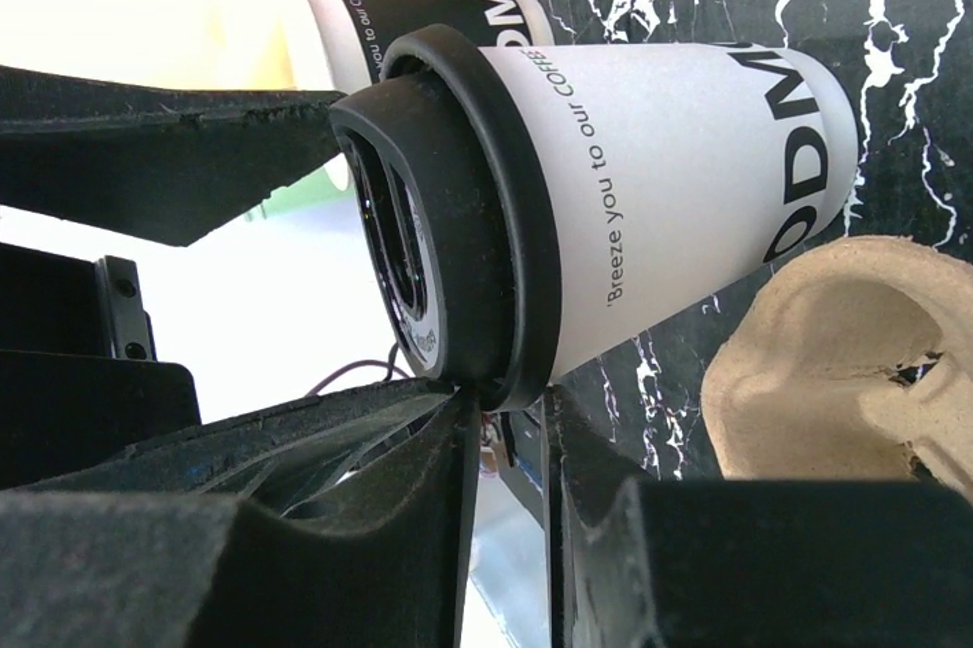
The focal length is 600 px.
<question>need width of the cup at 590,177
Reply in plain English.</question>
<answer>Probably around 6.9 cm.</answer>
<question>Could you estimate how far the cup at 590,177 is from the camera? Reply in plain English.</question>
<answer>Approximately 11.6 cm.</answer>
